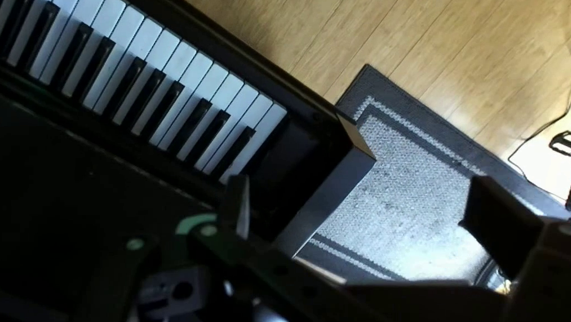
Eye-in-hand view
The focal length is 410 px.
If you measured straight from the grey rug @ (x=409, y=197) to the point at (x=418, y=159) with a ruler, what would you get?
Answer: I'd say 15.8 cm.
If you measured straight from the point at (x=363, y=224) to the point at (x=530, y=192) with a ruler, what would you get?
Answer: I'd say 65.8 cm.
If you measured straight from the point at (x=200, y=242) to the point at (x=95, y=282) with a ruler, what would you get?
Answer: I'd say 2.7 cm.
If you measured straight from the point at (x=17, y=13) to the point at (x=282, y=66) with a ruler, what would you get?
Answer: I'd say 91.8 cm.
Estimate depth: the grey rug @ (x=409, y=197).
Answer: Depth: 152.0 cm.
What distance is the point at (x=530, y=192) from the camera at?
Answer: Depth: 158.6 cm.
